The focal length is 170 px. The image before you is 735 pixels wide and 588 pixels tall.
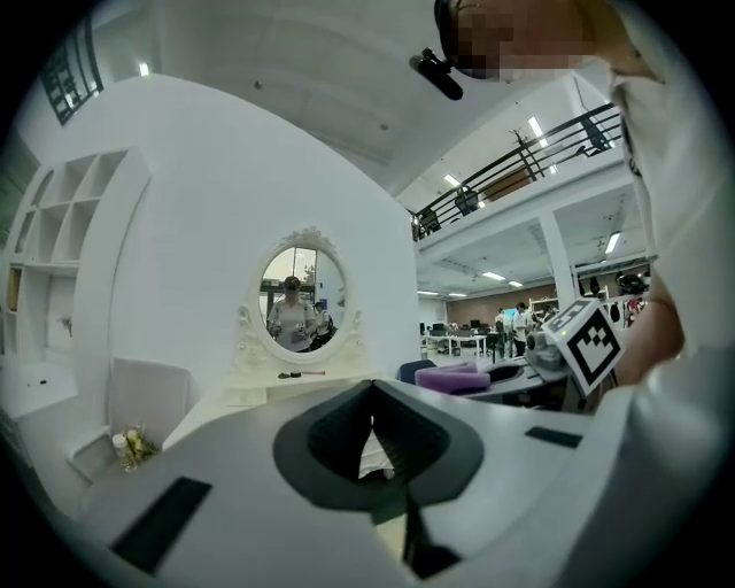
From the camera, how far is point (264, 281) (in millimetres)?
776

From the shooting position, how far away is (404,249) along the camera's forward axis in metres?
1.31

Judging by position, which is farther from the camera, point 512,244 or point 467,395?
point 512,244

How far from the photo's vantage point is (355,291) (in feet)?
3.26

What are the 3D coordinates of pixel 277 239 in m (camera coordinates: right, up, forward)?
(-0.472, 0.286, 0.819)

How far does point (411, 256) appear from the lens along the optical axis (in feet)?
4.41

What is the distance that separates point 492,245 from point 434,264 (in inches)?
53.86

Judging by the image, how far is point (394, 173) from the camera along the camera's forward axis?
4175 mm

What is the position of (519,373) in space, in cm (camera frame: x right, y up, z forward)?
(19.0, -10.0, 16.3)

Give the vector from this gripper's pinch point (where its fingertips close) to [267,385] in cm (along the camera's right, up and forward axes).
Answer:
(-42.5, -32.4, 49.8)

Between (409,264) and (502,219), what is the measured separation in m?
2.08

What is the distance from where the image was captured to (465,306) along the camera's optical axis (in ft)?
19.06

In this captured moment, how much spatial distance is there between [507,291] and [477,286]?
1.20 m

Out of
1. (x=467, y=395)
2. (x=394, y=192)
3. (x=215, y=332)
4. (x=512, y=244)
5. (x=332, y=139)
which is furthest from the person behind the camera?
(x=394, y=192)

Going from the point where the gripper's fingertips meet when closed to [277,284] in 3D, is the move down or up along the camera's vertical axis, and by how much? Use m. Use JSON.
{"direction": "up", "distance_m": 0.104}

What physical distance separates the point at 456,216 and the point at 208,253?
12.478 feet

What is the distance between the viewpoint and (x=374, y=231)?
1.17 metres

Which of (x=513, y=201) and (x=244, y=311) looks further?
(x=513, y=201)

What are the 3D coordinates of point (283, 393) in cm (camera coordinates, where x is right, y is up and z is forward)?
(-36.2, -42.4, 63.6)

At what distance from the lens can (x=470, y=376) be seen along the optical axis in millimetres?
169

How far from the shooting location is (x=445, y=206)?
3.24 meters

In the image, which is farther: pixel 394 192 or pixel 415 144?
pixel 394 192

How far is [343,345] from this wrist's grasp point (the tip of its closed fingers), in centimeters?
83.4

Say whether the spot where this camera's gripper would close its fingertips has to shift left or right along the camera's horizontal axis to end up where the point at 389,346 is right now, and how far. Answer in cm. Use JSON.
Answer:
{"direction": "right", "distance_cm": 13.1}

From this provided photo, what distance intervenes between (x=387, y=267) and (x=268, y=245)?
74.9 centimetres

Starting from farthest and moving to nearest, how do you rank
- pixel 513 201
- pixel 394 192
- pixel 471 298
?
pixel 471 298, pixel 394 192, pixel 513 201

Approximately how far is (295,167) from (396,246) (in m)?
0.90
